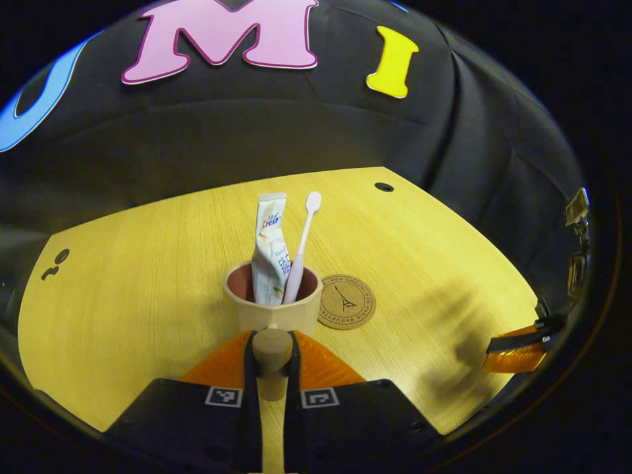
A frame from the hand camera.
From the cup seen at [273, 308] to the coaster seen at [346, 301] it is 0.16 m.
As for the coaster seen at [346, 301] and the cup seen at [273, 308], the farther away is the coaster.
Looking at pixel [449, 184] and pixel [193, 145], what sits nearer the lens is pixel [193, 145].
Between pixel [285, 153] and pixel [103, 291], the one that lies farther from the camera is pixel [285, 153].
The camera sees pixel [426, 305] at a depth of 0.27 m.
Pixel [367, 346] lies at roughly 0.21 m from the camera.
